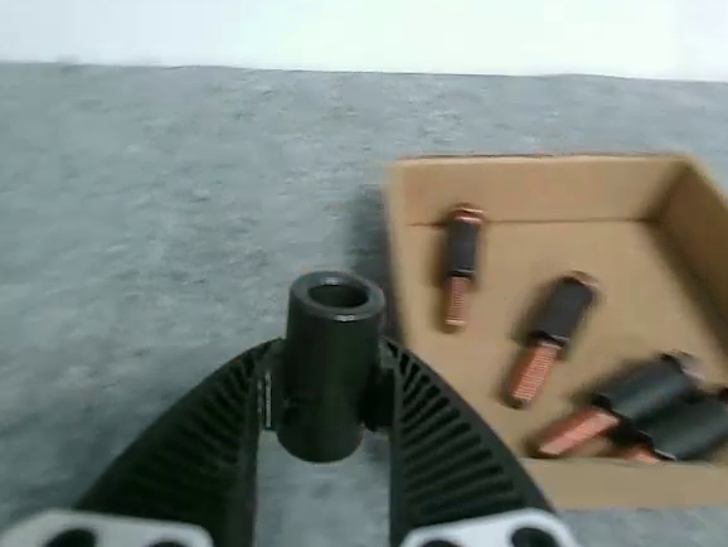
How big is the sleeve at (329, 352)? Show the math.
Physical size ≈ 4.0 cm
Edge pixels: (304, 459), (349, 274)
Apparent size = sqrt((349 - 304)^2 + (459 - 274)^2) = 190 px
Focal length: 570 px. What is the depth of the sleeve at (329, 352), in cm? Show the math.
Depth = focal length * physical size / apparent size = 570 * 4.0 / 190 = 12.0 cm
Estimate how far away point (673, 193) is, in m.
0.289
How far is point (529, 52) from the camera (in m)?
0.422
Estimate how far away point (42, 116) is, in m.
0.382
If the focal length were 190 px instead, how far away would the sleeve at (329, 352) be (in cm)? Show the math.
Depth = focal length * physical size / apparent size = 190 * 4.0 / 190 = 4.0 cm
